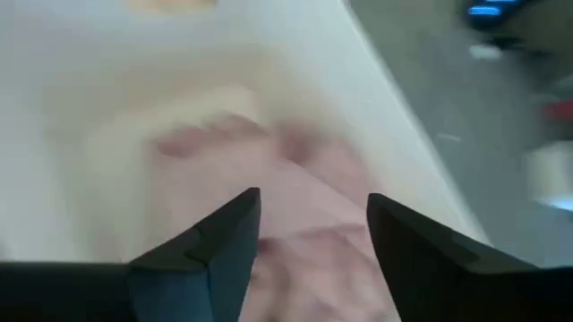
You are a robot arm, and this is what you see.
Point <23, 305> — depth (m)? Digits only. 0.037
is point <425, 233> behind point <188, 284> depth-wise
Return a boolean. true
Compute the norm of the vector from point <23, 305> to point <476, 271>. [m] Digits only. 0.072
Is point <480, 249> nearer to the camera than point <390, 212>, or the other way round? point <480, 249>
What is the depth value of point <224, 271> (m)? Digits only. 0.067
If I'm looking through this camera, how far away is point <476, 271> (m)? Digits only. 0.054
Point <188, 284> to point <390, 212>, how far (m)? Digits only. 0.060
